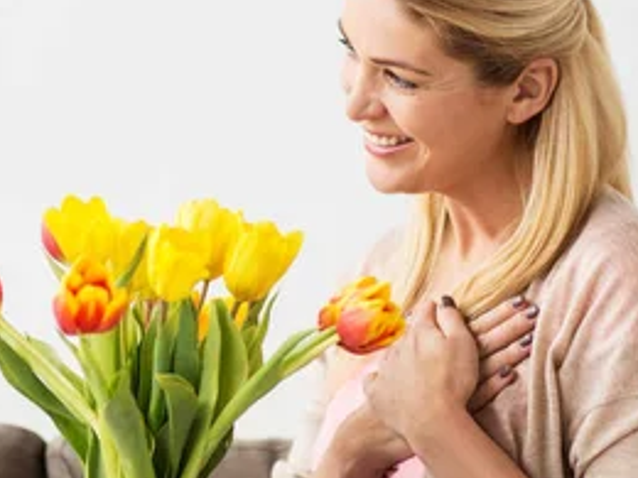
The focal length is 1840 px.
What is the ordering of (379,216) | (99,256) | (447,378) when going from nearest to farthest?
(99,256), (447,378), (379,216)

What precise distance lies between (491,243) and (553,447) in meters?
0.26

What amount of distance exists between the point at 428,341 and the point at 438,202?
0.89ft

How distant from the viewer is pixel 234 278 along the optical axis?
1.51m

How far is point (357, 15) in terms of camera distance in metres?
1.82

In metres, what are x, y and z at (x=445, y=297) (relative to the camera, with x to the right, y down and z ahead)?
(0.13, 0.06, 1.85)

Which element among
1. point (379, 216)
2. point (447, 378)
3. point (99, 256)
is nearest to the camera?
point (99, 256)

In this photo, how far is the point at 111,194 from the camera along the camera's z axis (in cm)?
366

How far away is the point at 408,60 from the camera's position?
1798mm

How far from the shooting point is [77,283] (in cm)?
141

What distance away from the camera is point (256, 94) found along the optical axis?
142 inches

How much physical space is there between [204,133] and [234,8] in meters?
0.25

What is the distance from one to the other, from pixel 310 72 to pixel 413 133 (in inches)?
70.9

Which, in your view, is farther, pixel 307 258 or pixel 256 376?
pixel 307 258

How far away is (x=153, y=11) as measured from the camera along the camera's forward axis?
3.65 meters

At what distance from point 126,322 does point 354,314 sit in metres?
0.19

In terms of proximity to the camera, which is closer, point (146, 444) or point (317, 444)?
point (146, 444)

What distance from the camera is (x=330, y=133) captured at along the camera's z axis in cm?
360

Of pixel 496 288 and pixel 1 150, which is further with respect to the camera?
pixel 1 150

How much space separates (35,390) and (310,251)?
79.2 inches

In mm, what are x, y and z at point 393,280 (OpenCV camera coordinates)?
(82, 46, 2031)

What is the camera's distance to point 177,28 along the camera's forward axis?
365 centimetres

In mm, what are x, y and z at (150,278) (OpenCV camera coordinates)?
(-135, 32, 1478)
